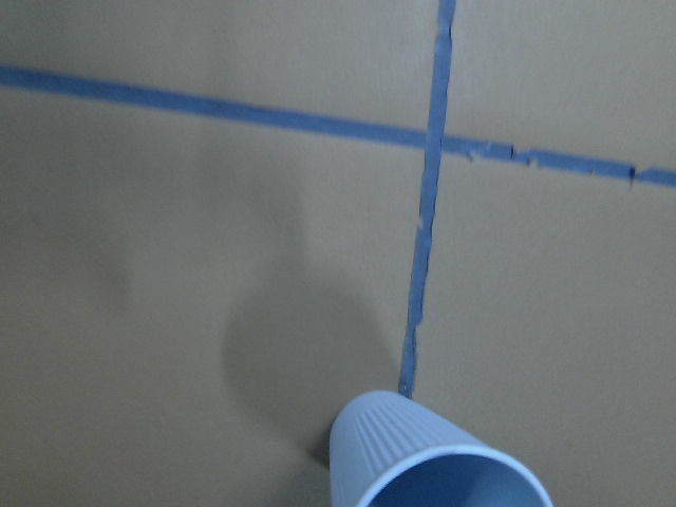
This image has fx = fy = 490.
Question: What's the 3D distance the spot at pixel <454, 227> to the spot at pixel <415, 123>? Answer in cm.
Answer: 6.3

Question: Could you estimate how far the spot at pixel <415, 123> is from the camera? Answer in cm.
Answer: 27.6

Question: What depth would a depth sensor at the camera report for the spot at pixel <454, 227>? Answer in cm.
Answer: 28.3

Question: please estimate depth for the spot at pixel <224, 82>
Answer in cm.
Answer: 25.7

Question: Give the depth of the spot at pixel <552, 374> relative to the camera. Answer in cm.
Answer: 29.7

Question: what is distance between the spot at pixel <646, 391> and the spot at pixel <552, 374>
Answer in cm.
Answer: 6.7

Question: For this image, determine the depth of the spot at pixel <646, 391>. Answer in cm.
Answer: 30.9

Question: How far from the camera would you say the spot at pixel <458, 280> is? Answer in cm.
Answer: 28.5

